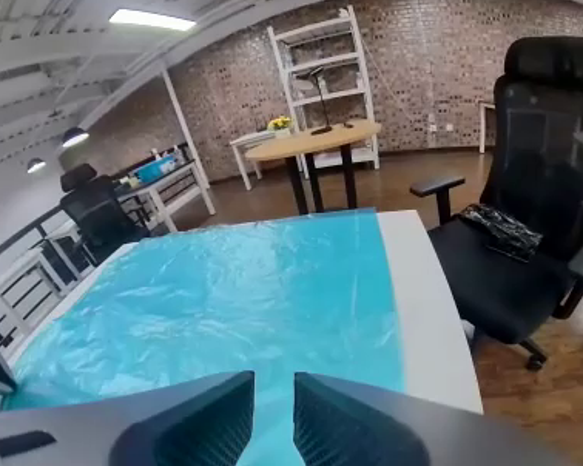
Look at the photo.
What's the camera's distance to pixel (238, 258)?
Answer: 0.40 metres
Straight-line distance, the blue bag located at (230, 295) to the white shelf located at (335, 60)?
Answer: 3.07 metres
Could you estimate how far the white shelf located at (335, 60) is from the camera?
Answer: 2.45 metres
